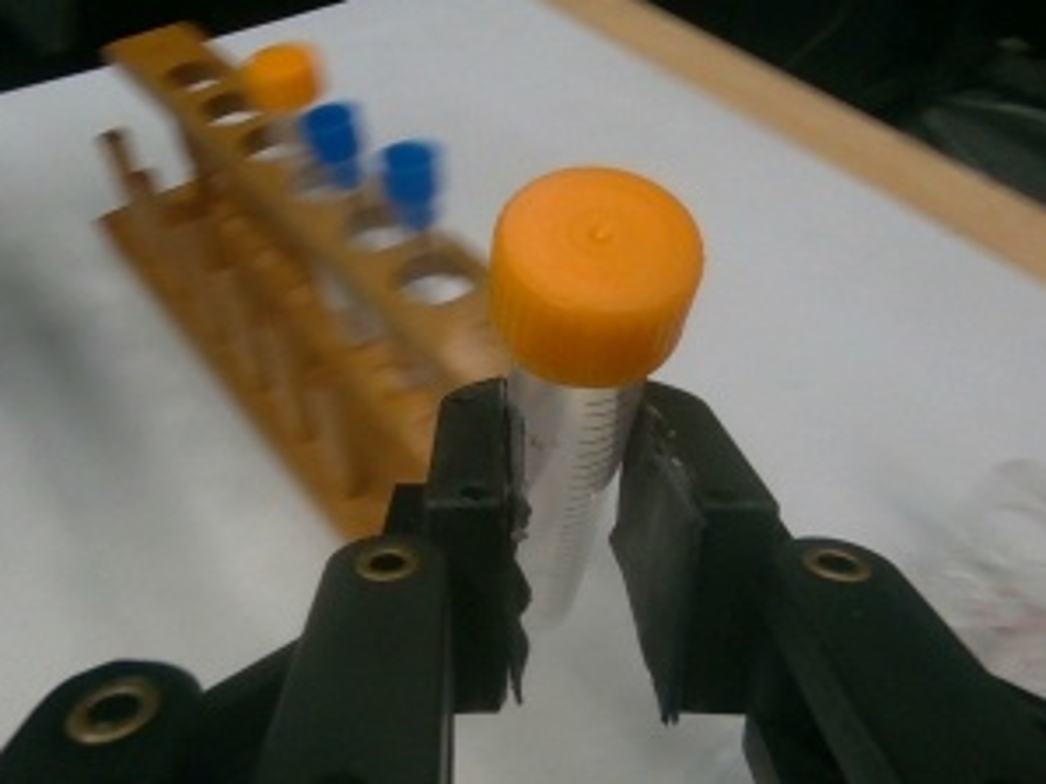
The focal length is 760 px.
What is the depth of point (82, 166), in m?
0.397
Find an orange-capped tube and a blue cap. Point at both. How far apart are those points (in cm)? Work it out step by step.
Orange-capped tube: at (599, 246), depth ≈ 6.0 cm
Blue cap: at (407, 155), depth ≈ 19.6 cm
Offset in the image plane ≈ 6.0 cm
Depth offset = 19.6 − 6.0 = 13.6 cm
Distance = √(offset in the image plane² + depth offset²) = √(6.0² + 13.6²) = 14.9 cm
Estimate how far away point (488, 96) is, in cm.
45.2
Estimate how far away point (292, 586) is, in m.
0.249
